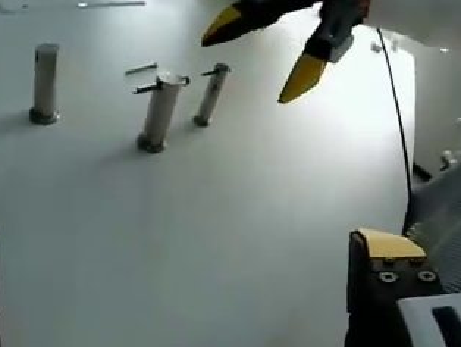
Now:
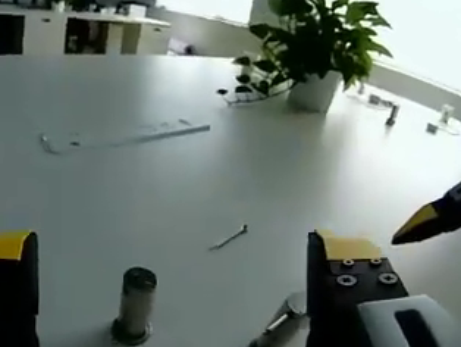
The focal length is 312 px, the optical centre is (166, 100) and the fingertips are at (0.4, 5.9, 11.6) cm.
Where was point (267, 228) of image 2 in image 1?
[176, 68]
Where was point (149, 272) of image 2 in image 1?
[56, 48]
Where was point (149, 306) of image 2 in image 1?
[53, 85]
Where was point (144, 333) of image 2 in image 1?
[52, 116]
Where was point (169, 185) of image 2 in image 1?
[99, 37]
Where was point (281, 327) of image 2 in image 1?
[156, 107]
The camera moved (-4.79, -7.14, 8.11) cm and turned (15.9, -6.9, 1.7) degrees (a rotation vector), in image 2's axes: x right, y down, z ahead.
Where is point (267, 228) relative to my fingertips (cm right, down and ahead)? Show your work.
Same point in image 1: (176, 68)
Lens distortion: too large to triangulate
Depth ≈ 30.6 cm
Right of the camera ≈ 11.0 cm
Down from the camera ≈ 13.9 cm
From the fingertips = (right, down, depth) - fingertips = (11.0, 13.9, 30.6) - (0.4, 5.9, 11.6) = (10.6, 8.0, 19.0) cm
Between the fingers? no
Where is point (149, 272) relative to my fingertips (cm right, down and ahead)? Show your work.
Same point in image 1: (56, 48)
Lens distortion: too large to triangulate
Depth ≈ 15.8 cm
Right of the camera ≈ -1.0 cm
Down from the camera ≈ 9.8 cm
From the fingertips = (right, down, depth) - fingertips = (-1.0, 9.8, 15.8) - (0.4, 5.9, 11.6) = (-1.4, 3.9, 4.2) cm
Between the fingers? no
